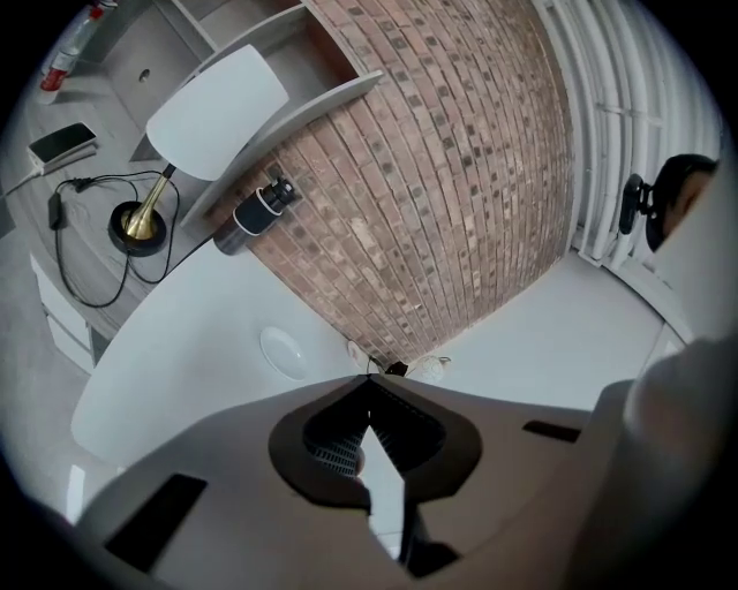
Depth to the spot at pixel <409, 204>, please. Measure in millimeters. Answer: Around 544 millimeters.
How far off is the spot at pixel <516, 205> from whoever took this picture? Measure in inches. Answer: Around 24.8 inches.
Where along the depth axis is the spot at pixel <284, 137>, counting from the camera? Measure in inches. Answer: Around 13.1 inches.
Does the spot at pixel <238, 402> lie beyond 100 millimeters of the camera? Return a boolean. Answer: True
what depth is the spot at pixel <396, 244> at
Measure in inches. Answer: Around 24.6 inches.
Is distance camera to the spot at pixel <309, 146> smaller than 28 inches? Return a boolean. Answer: True
